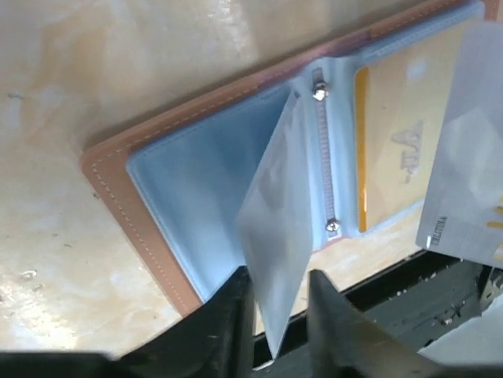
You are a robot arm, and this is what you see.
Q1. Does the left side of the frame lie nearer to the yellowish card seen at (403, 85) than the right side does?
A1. No.

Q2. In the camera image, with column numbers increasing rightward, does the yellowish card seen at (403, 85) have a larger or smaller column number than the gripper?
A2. Larger.

